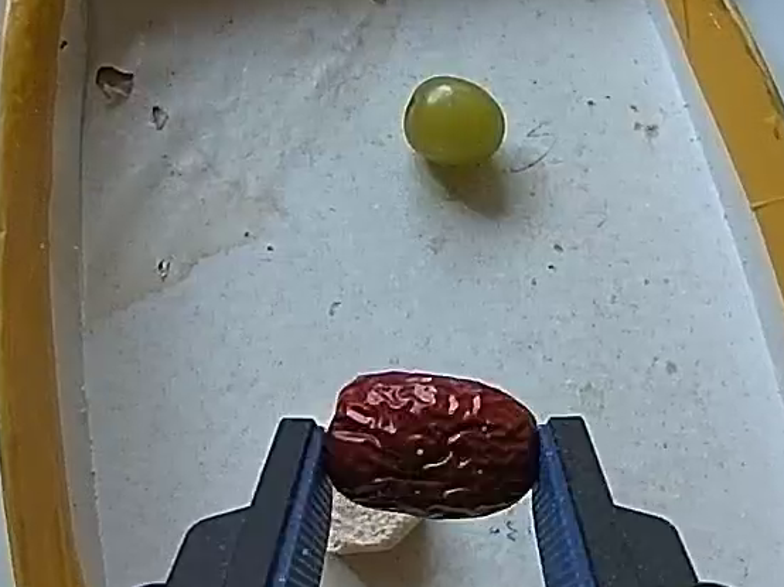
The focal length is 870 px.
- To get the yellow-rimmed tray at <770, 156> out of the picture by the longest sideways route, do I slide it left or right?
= left
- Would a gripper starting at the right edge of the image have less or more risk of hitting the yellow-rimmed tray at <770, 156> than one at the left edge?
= more
